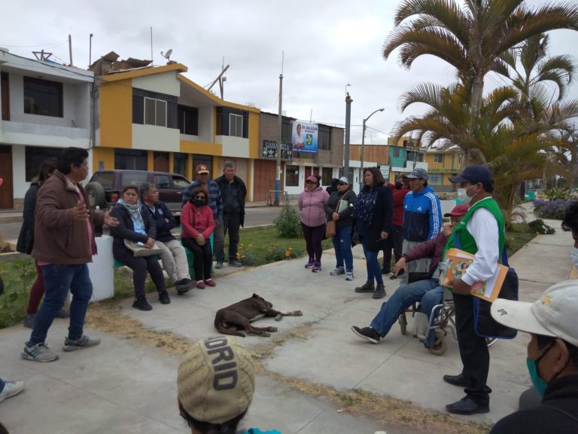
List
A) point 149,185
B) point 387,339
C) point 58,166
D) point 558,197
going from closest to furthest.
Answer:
point 58,166 → point 387,339 → point 149,185 → point 558,197

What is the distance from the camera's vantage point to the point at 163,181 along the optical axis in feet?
53.2

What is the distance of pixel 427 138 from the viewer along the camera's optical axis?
39.5ft

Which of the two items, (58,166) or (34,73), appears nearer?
(58,166)

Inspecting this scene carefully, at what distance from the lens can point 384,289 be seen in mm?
6734

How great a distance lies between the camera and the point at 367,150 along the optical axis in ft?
185

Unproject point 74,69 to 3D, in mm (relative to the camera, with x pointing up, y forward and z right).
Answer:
(7001, 22125, -10188)

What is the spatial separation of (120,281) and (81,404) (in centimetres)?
388

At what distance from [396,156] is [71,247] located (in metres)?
55.2

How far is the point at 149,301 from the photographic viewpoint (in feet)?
20.1

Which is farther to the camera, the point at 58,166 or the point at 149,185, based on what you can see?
the point at 149,185

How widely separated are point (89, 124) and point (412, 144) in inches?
651

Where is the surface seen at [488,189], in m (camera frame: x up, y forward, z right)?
(0.21, 3.55, 1.52)

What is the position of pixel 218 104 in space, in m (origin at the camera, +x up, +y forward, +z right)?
(7.30, 30.16, -4.56)

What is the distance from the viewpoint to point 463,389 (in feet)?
12.6

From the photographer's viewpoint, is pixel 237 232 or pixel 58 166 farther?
pixel 237 232

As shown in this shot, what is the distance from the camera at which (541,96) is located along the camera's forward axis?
13.7m

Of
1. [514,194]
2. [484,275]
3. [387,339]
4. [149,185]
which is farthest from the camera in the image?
[514,194]

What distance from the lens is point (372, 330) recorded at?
4.76m

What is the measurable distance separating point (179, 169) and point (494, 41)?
2162cm

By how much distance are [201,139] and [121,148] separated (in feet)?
23.7

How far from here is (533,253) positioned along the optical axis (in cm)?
1120

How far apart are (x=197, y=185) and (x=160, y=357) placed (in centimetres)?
351
